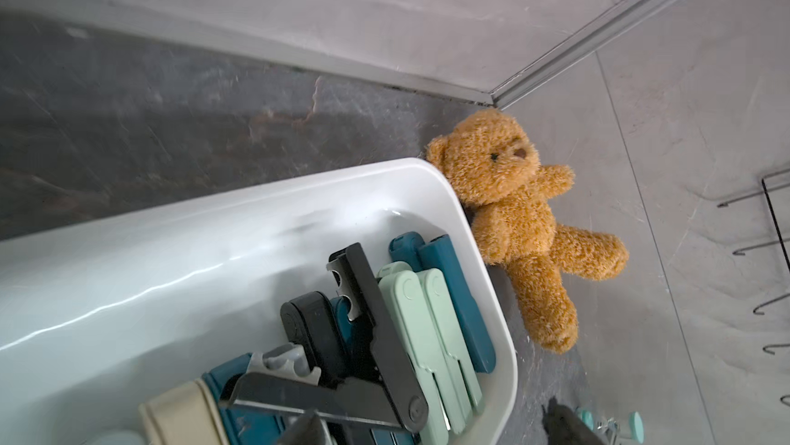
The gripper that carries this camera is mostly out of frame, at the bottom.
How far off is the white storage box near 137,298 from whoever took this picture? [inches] 6.9 inches
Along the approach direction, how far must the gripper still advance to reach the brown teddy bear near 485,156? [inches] 12.8 inches
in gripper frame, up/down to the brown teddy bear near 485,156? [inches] up: 0.7 inches
